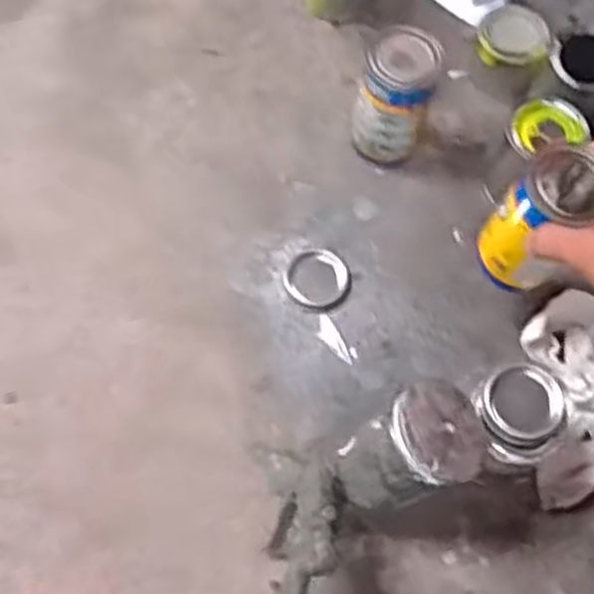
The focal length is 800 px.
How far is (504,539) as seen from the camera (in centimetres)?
68.0

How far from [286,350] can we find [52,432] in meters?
0.222

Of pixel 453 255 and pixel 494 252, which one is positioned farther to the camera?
pixel 453 255

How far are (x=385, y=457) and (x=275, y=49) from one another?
51.2 centimetres

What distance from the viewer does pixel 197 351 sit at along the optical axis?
0.751m

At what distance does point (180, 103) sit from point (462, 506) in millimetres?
504

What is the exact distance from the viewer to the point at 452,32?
2.956 feet

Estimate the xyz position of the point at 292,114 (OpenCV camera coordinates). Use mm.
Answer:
(-5, -196, 853)

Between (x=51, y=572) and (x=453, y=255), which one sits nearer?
(x=51, y=572)

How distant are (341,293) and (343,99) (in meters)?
0.226

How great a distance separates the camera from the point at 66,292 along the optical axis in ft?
2.554

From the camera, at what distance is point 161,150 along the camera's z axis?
0.832 m

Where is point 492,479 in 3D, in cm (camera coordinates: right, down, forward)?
(17.1, 16.0, 70.0)

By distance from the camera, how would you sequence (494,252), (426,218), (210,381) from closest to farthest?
(494,252), (210,381), (426,218)

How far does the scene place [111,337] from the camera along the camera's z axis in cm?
75.8

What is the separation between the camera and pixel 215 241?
795 mm

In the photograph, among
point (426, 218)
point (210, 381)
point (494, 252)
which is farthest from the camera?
point (426, 218)

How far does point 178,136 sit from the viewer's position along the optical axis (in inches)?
33.11

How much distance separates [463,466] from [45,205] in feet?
1.631

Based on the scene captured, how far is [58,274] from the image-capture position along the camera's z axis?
78.5 centimetres

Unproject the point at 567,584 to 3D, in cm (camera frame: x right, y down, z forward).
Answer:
(22.7, 24.1, 66.9)

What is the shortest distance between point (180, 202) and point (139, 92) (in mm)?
150

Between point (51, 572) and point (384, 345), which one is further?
point (384, 345)
